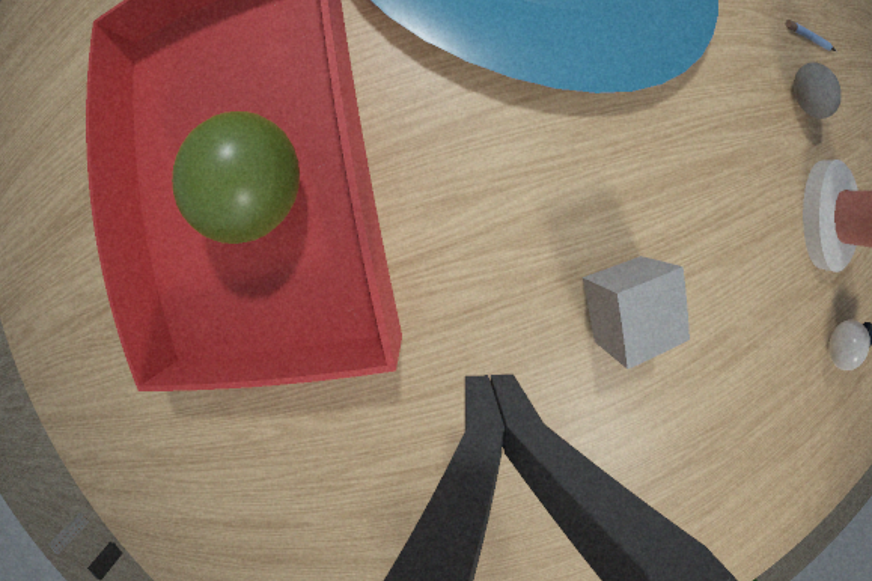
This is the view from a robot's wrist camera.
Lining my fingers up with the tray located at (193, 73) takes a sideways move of 6.0 in to the left.
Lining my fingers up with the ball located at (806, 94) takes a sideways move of 9.8 in to the right.
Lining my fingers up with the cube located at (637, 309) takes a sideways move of 2.8 in to the right.
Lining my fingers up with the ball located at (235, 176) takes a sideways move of 3.4 in to the left.
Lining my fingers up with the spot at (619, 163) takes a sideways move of 3.2 in to the right.
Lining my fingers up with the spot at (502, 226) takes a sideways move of 0.6 in to the right.
